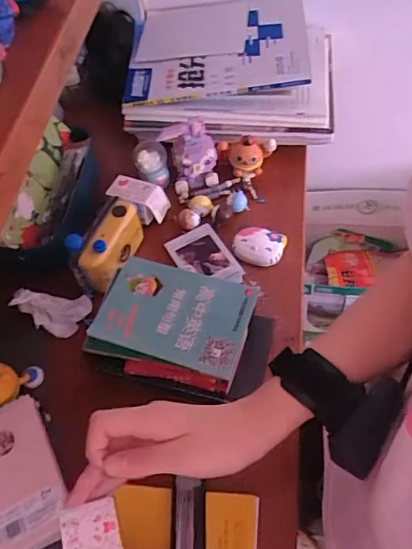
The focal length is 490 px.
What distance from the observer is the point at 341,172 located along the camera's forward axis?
3.396 feet

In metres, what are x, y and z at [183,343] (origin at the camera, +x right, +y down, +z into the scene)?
(-0.021, 0.065, 0.469)

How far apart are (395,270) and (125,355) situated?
0.848 feet

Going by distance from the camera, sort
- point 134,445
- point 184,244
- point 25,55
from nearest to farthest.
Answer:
point 25,55, point 134,445, point 184,244

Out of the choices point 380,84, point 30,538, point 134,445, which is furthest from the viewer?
point 380,84

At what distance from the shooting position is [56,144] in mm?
656

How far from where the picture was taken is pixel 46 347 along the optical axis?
604 mm

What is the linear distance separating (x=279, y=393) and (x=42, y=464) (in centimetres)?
26.5

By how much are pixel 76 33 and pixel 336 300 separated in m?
0.812

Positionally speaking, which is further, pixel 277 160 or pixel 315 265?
pixel 315 265

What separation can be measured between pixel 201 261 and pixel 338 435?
0.320 meters

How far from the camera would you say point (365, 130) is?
3.114ft

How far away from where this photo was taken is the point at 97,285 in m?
0.588

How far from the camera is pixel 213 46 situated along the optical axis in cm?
89.2

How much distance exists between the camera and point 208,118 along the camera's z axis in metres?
0.675

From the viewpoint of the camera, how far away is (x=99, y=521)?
347 millimetres

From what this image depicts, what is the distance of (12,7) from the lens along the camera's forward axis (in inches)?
11.36

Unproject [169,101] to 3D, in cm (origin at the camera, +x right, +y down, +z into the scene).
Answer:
(-5.0, -23.9, 66.7)

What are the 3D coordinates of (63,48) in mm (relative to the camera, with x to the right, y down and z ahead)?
(-88, -140, 302)

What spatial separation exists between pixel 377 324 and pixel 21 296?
396 mm

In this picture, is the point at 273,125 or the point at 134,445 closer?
the point at 134,445

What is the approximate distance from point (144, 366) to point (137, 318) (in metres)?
0.047

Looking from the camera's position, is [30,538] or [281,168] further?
[281,168]
